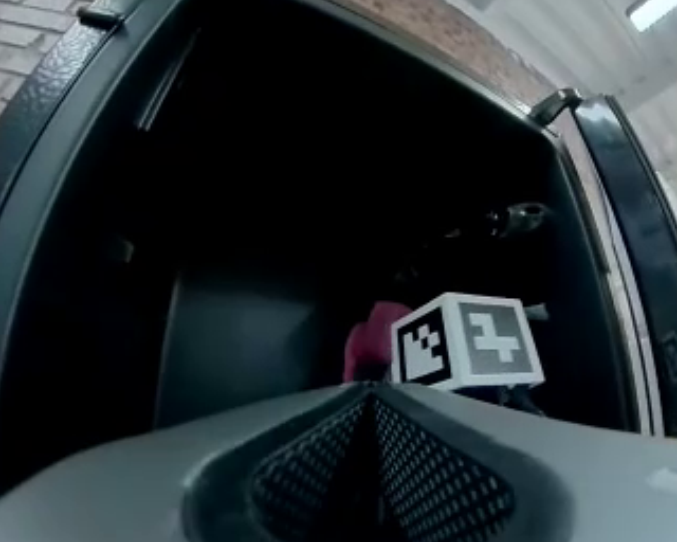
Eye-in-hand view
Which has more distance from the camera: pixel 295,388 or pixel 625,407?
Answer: My answer is pixel 295,388.
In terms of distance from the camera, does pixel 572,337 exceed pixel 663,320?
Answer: yes
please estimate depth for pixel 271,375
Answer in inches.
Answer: The camera is 15 inches from pixel 271,375.
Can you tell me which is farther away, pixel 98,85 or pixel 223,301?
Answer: Pixel 223,301 lies farther out.
